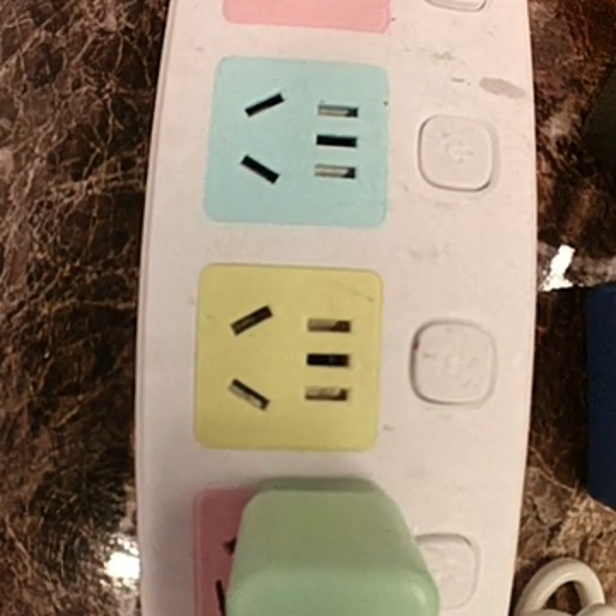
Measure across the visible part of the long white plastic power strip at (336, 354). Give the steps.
Physical size ~ 7.6 cm
Endpoints: (139, 354), (531, 354)
Size in the image = 531 - 139 = 392 px
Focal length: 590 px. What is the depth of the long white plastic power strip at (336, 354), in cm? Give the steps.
Depth = focal length * physical size / size in the image = 590 * 7.6 / 392 = 11.4 cm
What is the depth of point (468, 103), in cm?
10.8
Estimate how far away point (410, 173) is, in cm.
10.7
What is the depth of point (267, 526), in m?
0.08
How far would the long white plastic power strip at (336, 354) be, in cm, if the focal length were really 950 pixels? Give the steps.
Depth = focal length * physical size / size in the image = 950 * 7.6 / 392 = 18.4 cm
